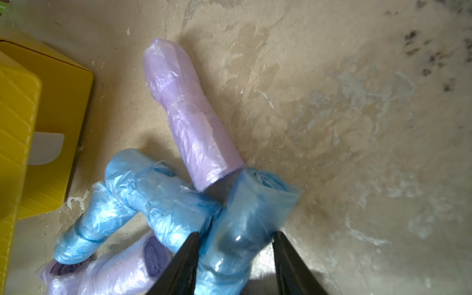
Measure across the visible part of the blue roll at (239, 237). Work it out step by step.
Physical span ≈ 3.3 cm
Edge pixels: (212, 222), (261, 249)
Span in pixels = √((261 - 212)² + (249 - 222)²) = 56 px
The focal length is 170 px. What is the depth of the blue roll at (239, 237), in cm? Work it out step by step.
Depth = focal length × physical span / span in pixels = 170 × 3.3 / 56 = 10.0 cm
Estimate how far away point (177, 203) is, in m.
0.12
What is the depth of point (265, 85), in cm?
12.3
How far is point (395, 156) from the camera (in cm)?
9.4
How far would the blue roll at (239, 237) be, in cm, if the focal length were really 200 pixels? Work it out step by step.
Depth = focal length × physical span / span in pixels = 200 × 3.3 / 56 = 11.8 cm
